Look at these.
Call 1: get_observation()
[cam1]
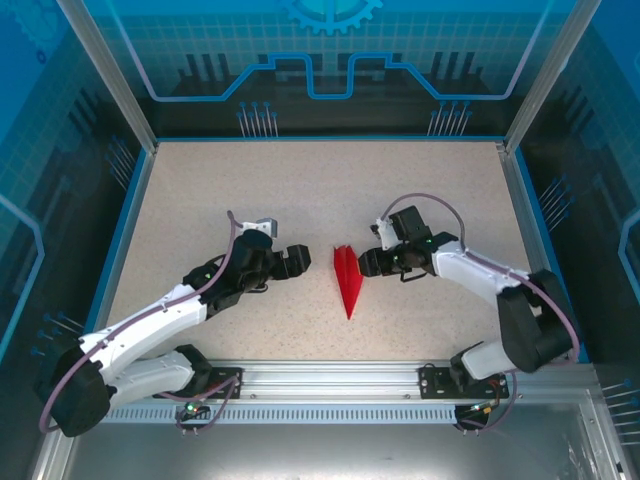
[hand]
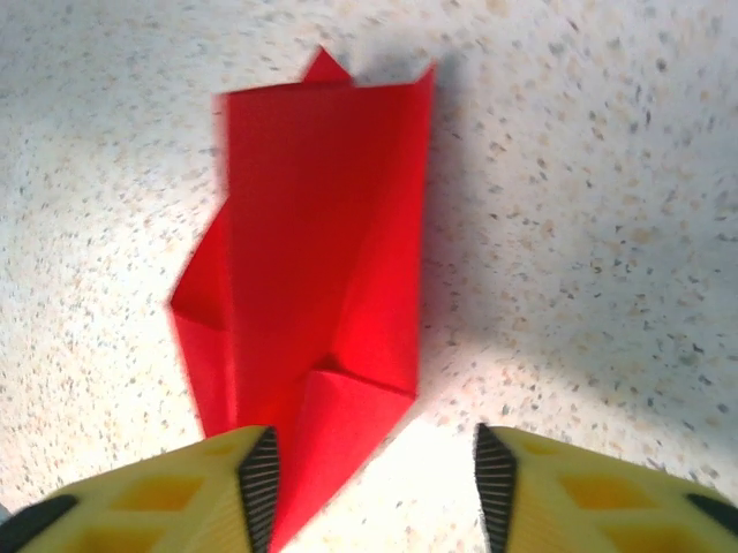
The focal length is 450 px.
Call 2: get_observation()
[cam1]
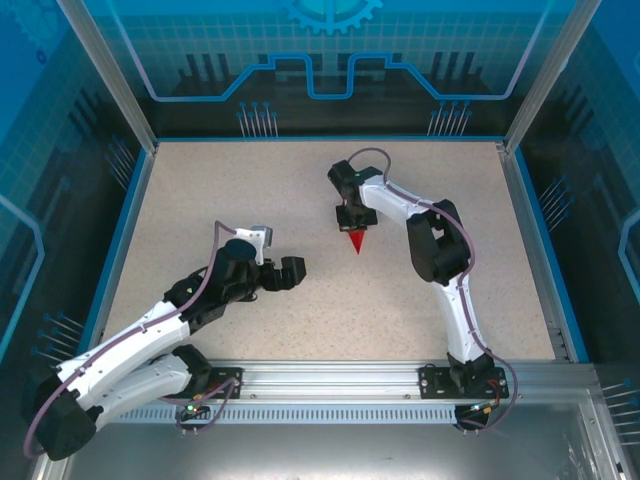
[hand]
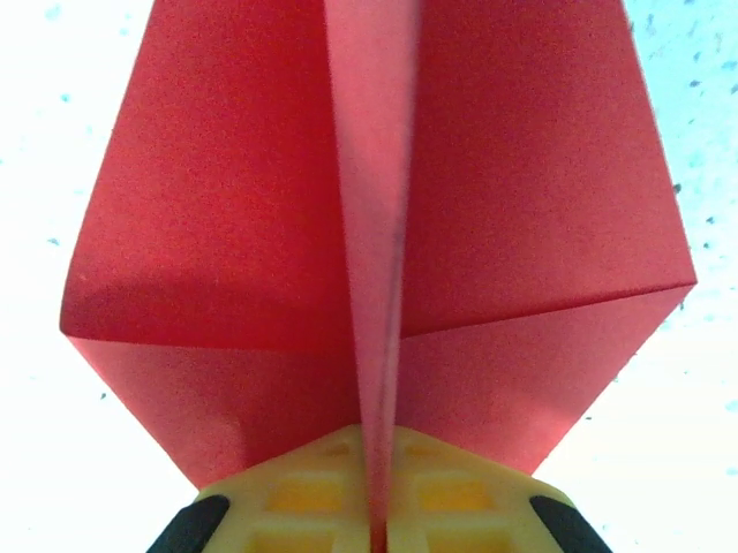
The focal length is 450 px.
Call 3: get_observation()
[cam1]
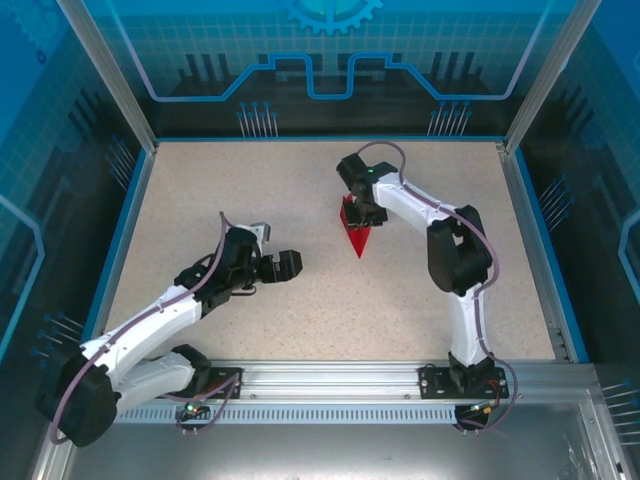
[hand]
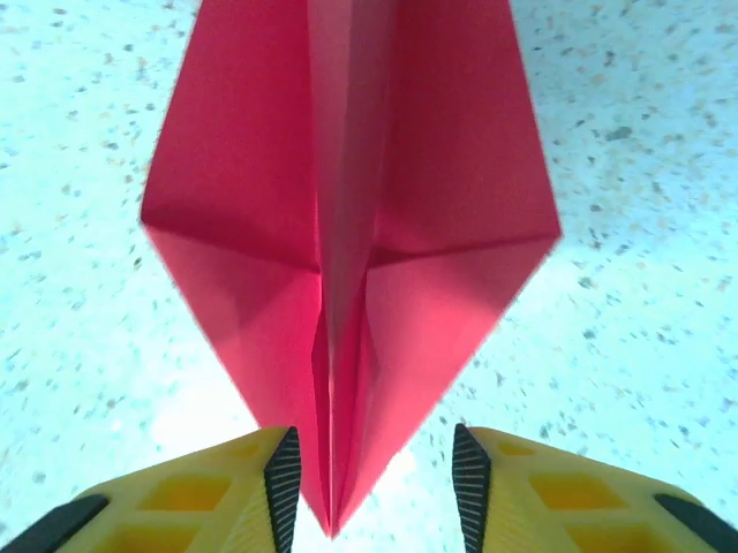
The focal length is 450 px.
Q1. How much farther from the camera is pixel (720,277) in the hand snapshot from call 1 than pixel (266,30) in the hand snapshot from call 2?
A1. 4.1cm.

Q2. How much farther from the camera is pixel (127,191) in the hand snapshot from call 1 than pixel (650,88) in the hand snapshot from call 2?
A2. 14.0cm.

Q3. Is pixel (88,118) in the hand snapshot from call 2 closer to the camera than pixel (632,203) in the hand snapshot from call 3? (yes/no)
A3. Yes.

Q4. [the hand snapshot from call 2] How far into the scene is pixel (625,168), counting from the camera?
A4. 8.0cm.

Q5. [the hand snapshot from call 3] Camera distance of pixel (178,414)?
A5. 15.0cm.

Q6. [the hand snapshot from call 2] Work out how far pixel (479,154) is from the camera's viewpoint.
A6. 7.7cm.

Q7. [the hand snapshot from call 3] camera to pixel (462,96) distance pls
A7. 10.9cm.

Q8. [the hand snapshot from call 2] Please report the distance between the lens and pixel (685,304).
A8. 9.2cm.

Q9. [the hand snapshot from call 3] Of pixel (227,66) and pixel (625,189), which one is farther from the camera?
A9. Pixel (625,189).

